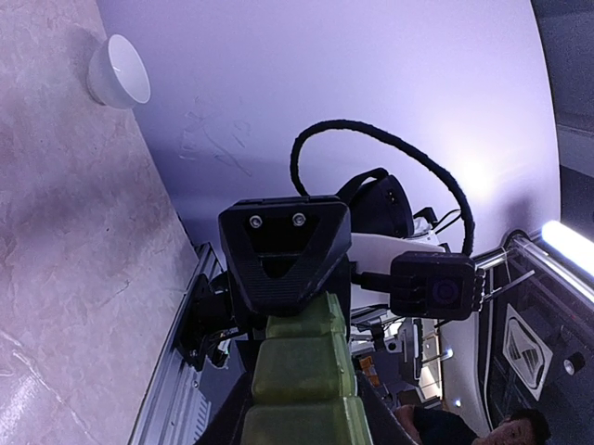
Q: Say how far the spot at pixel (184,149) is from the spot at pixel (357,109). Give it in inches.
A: 14 in
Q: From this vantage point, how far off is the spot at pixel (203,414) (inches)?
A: 16 in
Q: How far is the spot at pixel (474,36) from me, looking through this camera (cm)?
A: 57 cm
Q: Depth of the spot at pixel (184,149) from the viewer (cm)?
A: 63 cm
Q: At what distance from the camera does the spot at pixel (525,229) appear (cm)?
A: 76 cm
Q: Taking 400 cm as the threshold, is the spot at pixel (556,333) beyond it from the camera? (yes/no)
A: no
